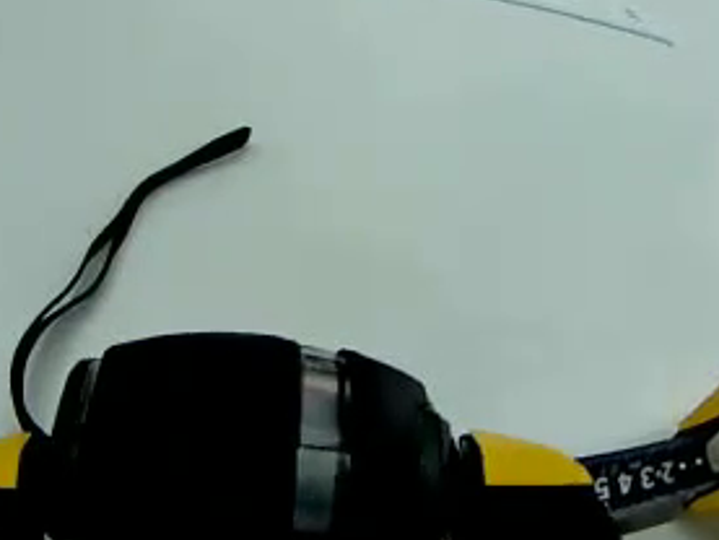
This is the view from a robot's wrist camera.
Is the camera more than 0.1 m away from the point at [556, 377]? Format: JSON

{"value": true}

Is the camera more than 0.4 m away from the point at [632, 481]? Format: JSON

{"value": false}

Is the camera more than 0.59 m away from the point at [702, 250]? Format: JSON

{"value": false}

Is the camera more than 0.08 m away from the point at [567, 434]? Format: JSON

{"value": true}

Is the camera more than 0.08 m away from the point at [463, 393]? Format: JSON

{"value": true}

